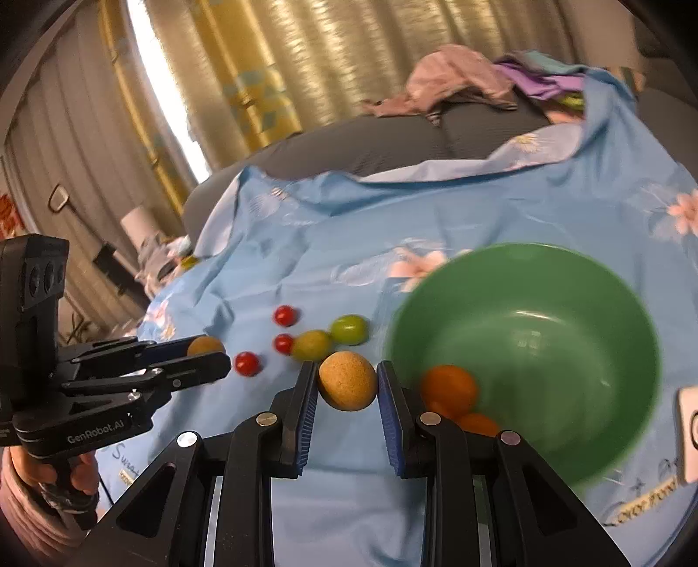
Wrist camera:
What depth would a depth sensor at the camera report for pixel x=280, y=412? 8.5cm.
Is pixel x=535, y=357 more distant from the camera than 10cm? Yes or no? Yes.
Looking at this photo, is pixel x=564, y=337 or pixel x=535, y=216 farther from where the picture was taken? Pixel x=535, y=216.
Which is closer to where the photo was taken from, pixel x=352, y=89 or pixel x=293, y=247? Pixel x=293, y=247.
